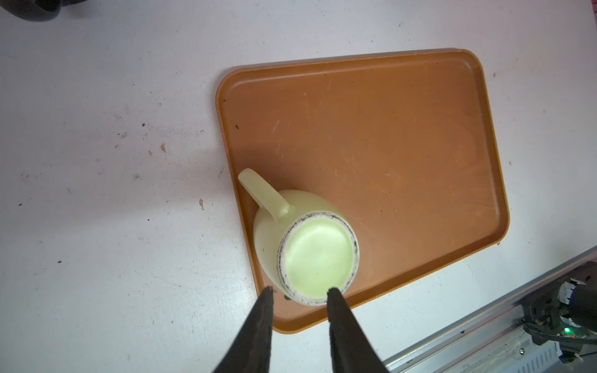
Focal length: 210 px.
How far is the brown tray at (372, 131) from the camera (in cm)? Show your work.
Physical size: about 27.4 cm
Opposite edges: (343, 59), (387, 292)
Size in pixels = sqrt((387 - 343)^2 + (292 - 59)^2) = 237 px
Depth = focal length * physical size / size in pixels = 210 * 27.4 / 237 = 24.3 cm
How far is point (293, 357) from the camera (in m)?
0.235
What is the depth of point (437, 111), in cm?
29.5
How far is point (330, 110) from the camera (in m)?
0.252
